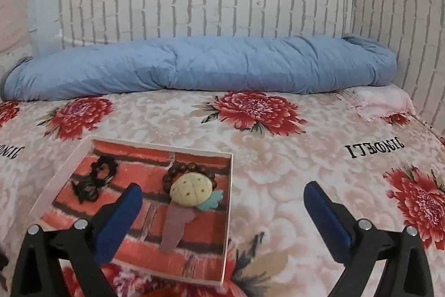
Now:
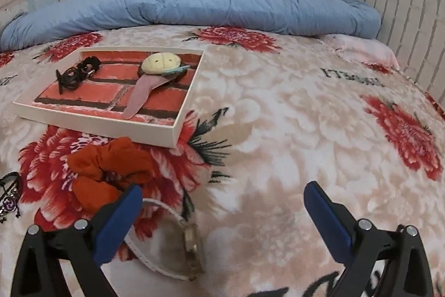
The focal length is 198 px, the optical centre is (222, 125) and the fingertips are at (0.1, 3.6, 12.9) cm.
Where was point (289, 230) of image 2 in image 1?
out of view
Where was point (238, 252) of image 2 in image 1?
out of view
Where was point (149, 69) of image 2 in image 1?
[181, 202]
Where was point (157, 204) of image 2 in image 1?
out of view
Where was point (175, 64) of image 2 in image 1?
[208, 193]
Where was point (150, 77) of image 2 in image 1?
[183, 210]
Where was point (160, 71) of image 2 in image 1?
[193, 205]
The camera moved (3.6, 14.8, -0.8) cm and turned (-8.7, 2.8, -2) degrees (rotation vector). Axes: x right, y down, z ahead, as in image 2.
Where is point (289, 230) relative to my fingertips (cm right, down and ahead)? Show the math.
In image 1: out of view, so can't triangulate
Depth ≈ 15.7 cm
Right of the camera ≈ 6.3 cm
Down from the camera ≈ 9.8 cm
From the fingertips = (right, down, depth) - fingertips = (6.3, 9.8, 15.7) - (0.1, 3.6, 12.9) = (6.2, 6.2, 2.8) cm
If I closed now, would that point be between the fingertips? no
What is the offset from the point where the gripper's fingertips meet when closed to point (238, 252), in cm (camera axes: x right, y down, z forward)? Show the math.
In image 1: out of view, so can't triangulate
Depth ≈ 14.2 cm
Right of the camera ≈ 1.4 cm
Down from the camera ≈ 10.8 cm
From the fingertips = (right, down, depth) - fingertips = (1.4, 10.8, 14.2) - (0.1, 3.6, 12.9) = (1.3, 7.2, 1.3) cm
If I closed now, would that point be between the fingertips? no
